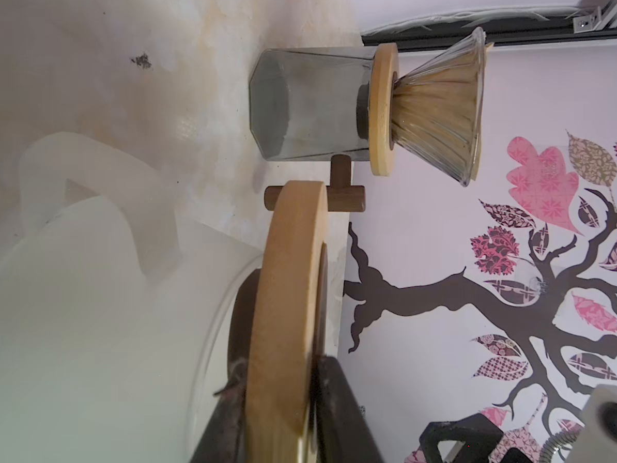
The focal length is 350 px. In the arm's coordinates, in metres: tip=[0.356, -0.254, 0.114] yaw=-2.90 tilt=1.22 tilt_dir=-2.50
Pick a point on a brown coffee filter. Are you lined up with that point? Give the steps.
Brown coffee filter: pixel (440, 103)
Going straight down, the gripper lands at: (29, 320)
Offset right in the picture: about 0.181 m
Offset up in the picture: about 0.088 m
Picture right, in the arm's axes = (cos(yaw), sin(yaw)) = (cos(-2.90), sin(-2.90)) = (-0.971, -0.239)
Picture up, in the arm's axes = (-sin(yaw), cos(yaw)) = (0.239, -0.971)
Move = offset right * picture right + offset up * picture up = 0.181 * (-0.971, -0.239) + 0.088 * (0.239, -0.971) = (-0.155, -0.129) m
New position = tip + move = (0.356, -0.254) + (-0.155, -0.129) = (0.201, -0.383) m
Length of the move = sqrt((-0.155)^2 + (-0.129)^2) = 0.202 m
Lined up (within 0.02 m)? 0.202 >= 0.02, so no
